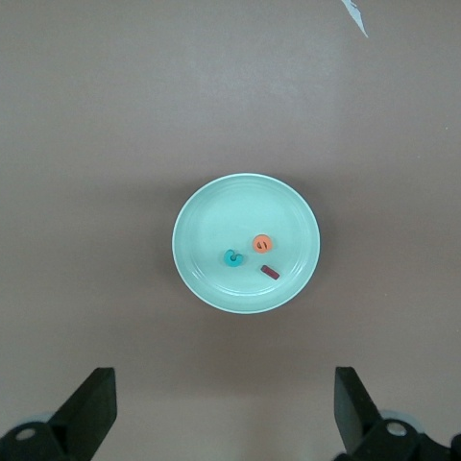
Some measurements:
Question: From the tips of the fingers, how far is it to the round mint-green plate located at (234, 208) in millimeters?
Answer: 355 mm.

